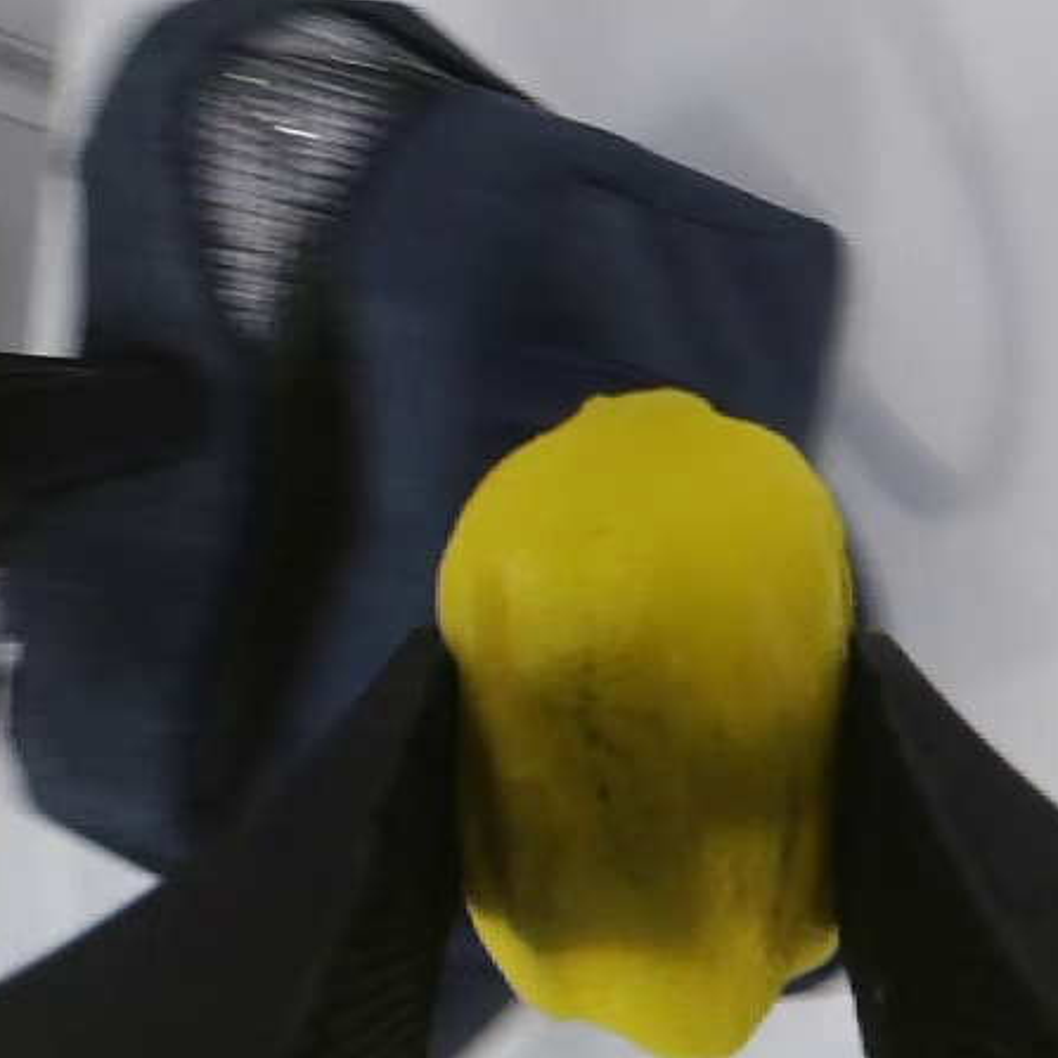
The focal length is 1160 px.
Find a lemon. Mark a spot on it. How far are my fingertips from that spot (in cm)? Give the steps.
Where the fingertips would meet: pixel (647, 711), depth ~ 12.1 cm
Lemon: pixel (644, 588), depth ~ 10.5 cm
Ahead = object depth - fingertip depth = 10.5 - 12.1 = -1.6 cm
Right of the fingertips ~ 0.0 cm
Down from the fingertips ~ -1.5 cm
Straight-line distance = sqrt(ahead**2 + right**2 + down**2) = sqrt((-1.6)**2 + 0.0**2 + (-1.5)**2) = 2.2 cm
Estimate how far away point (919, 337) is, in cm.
36.5
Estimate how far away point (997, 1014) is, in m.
0.068
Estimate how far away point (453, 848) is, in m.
0.105
